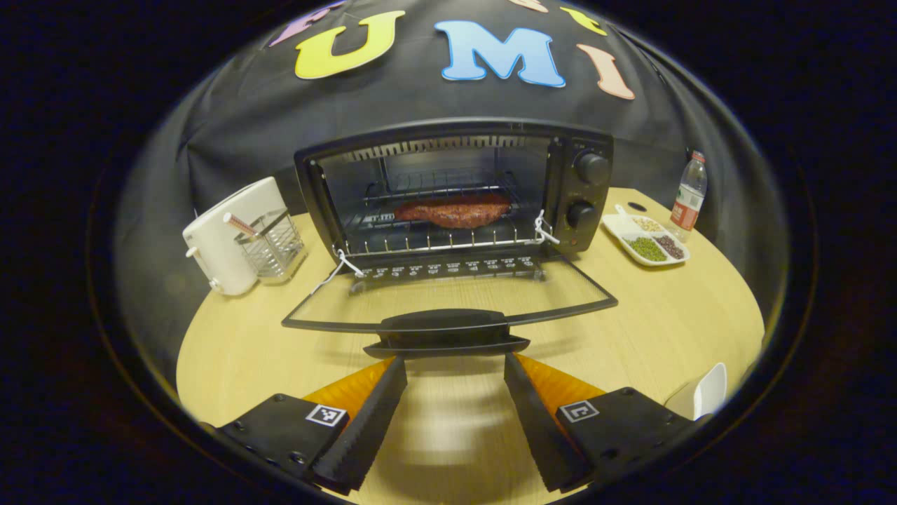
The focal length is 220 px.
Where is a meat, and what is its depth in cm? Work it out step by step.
Location: (471, 211)
Edges: (395, 217), (508, 209)
Apparent size = sqrt((508 - 395)^2 + (217 - 209)^2) = 113 px
Physical size ≈ 18.1 cm
Distance from the camera = focal length * physical size / apparent size = 220 * 18.1 / 113 = 35.2 cm
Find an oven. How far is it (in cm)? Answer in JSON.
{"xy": [425, 278], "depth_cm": 28.3}
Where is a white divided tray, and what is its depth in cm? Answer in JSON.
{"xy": [621, 225], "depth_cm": 32.9}
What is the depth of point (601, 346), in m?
0.176
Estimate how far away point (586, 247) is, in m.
0.275
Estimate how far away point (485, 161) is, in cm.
42.6
